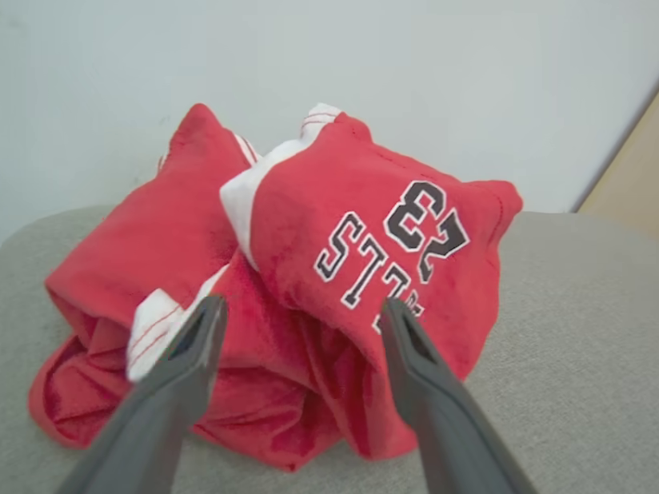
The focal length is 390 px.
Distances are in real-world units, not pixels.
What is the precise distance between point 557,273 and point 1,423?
43.3cm

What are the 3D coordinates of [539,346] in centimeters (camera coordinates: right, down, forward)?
(14.3, 6.8, 26.8)

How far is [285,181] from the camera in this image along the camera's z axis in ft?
0.452

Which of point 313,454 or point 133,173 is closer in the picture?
point 313,454

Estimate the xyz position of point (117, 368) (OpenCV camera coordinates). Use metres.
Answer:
(-0.085, 0.048, 0.148)

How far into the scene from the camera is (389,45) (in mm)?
619

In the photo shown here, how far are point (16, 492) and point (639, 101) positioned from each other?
1312 mm

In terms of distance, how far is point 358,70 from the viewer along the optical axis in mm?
617

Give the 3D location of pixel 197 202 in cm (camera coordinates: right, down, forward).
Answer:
(-6.0, -2.0, 17.6)

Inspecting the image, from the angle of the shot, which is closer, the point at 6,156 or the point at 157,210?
the point at 157,210

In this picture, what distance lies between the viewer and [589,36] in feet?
2.667

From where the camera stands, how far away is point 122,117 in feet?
1.610

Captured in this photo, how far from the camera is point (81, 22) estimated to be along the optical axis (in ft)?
1.390

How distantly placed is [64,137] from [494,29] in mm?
684

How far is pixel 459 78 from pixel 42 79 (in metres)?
0.626

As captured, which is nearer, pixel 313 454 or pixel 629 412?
pixel 313 454

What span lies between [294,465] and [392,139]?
645mm

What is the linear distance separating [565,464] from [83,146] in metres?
0.574

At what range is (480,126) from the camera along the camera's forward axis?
80.8cm

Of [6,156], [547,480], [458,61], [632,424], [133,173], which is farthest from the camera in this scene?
[458,61]

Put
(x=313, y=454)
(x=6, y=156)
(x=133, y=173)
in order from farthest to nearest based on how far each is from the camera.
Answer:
(x=133, y=173) → (x=6, y=156) → (x=313, y=454)

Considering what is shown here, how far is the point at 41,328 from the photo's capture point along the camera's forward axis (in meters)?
0.202

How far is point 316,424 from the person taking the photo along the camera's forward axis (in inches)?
6.03
